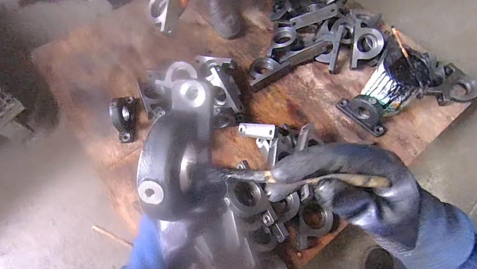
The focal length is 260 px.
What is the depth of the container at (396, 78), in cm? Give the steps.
Endpoints: (427, 53), (380, 104)
Physical size: about 20.1 cm
Apparent size = sqrt((427 - 380)^2 + (104 - 53)^2) = 69 px
Depth = focal length * physical size / apparent size = 260 * 20.1 / 69 = 75.7 cm
